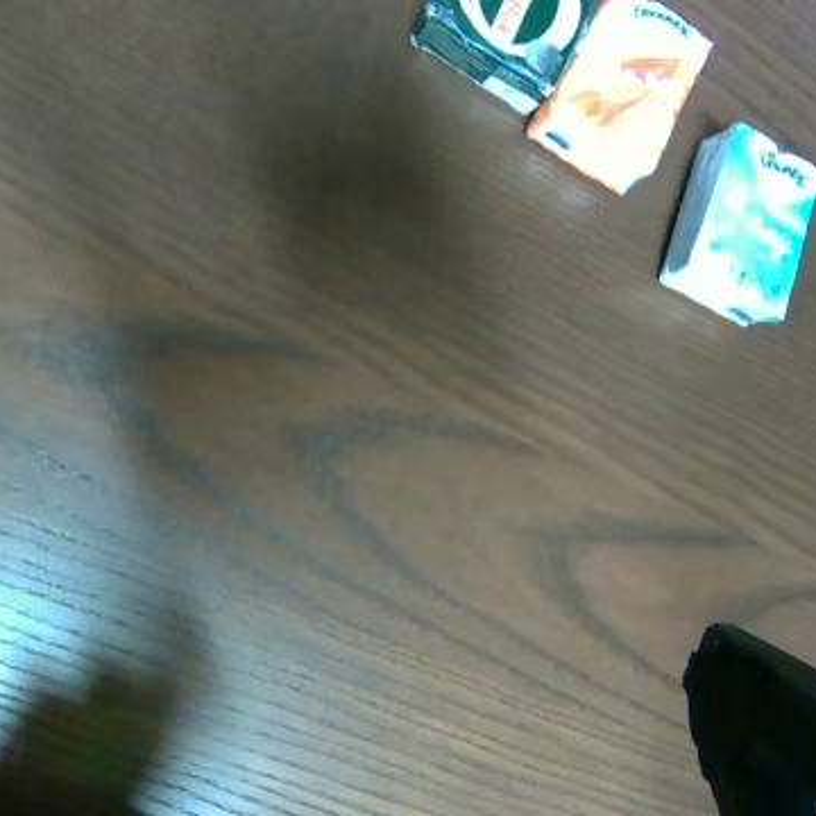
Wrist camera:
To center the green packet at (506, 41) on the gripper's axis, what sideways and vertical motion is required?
right 7.2 cm; up 7.6 cm
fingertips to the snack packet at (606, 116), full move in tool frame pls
right 11.5 cm; up 4.8 cm; forward 25.2 cm
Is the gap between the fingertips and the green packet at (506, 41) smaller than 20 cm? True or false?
false
